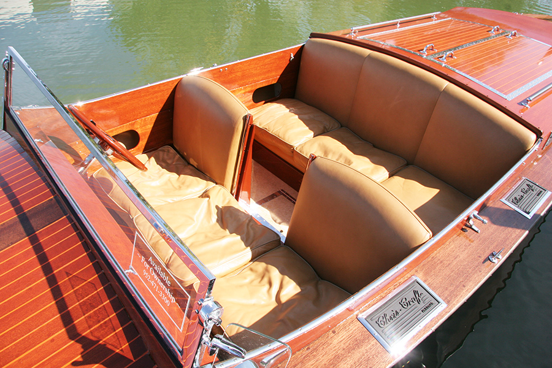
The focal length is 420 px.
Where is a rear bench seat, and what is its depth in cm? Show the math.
Pixel: (394, 129)
Opposite edges: (251, 110), (509, 166)
Span in the image = sqrt((509 - 251)^2 + (166 - 110)^2) = 264 px
Actual span ≈ 126.1 cm
Distance from the camera = focal length * actual span / span in the image = 420 * 126.1 / 264 = 200.6 cm
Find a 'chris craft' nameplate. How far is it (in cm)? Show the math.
Pixel: (402, 313)
Opposite edges: (371, 333), (433, 292)
Span in the image = sqrt((433 - 371)^2 + (333 - 292)^2) = 74 px
Actual span ≈ 20.4 cm
Distance from the camera = focal length * actual span / span in the image = 420 * 20.4 / 74 = 115.8 cm
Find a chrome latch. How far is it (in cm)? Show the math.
Pixel: (226, 346)
Opposite edges: (209, 341), (245, 352)
Span in the image = sqrt((245 - 209)^2 + (352 - 341)^2) = 38 px
Actual span ≈ 7.9 cm
Distance from the camera = focal length * actual span / span in the image = 420 * 7.9 / 38 = 87.3 cm
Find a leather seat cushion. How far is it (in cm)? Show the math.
Pixel: (209, 233)
Opposite edges: (137, 226), (279, 238)
Span in the image = sqrt((279 - 137)^2 + (238 - 226)^2) = 143 px
Actual span ≈ 53.4 cm
Distance from the camera = focal length * actual span / span in the image = 420 * 53.4 / 143 = 156.8 cm
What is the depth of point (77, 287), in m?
1.125
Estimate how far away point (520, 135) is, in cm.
167.4
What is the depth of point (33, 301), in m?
1.090
